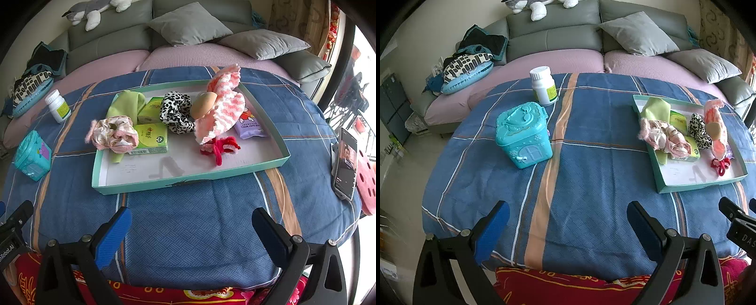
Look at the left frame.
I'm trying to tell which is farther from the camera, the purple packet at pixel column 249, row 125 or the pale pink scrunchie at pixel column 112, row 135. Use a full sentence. Given the purple packet at pixel column 249, row 125 and the pale pink scrunchie at pixel column 112, row 135, the farther one from the lens is the purple packet.
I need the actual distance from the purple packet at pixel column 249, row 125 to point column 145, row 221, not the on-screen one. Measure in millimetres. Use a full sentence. The Euclidean distance from the purple packet at pixel column 249, row 125 to point column 145, row 221 measures 221 mm.
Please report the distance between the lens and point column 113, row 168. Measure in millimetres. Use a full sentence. Point column 113, row 168 appears at a camera distance of 207 mm.
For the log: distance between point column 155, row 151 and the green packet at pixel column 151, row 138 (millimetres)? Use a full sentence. The distance separating point column 155, row 151 and the green packet at pixel column 151, row 138 is roughly 22 mm.
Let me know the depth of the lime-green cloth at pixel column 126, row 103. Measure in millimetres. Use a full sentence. The lime-green cloth at pixel column 126, row 103 is at a depth of 224 mm.
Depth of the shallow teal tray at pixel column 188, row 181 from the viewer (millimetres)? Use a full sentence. Relative to the camera, the shallow teal tray at pixel column 188, row 181 sits at a depth of 183 mm.
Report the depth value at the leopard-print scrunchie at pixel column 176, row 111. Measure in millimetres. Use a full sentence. The photo places the leopard-print scrunchie at pixel column 176, row 111 at a depth of 207 mm.
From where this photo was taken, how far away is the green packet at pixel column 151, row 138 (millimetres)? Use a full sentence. The distance from the camera to the green packet at pixel column 151, row 138 is 205 mm.
